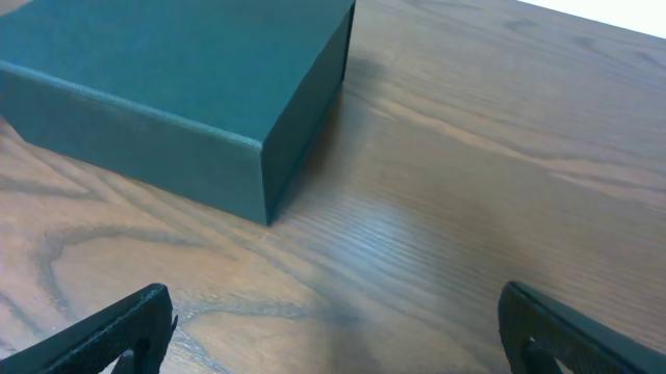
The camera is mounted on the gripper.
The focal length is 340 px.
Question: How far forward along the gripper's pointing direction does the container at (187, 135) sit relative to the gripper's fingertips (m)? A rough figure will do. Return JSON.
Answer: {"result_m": 0.10}

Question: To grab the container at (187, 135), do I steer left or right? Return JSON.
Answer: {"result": "left"}

